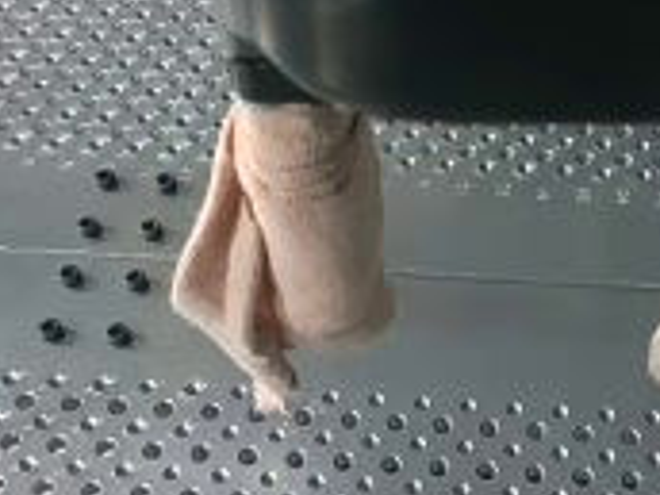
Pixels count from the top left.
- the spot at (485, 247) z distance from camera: 55.2 centimetres
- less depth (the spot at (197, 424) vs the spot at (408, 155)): the spot at (197, 424)
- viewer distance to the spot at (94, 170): 60.2 centimetres
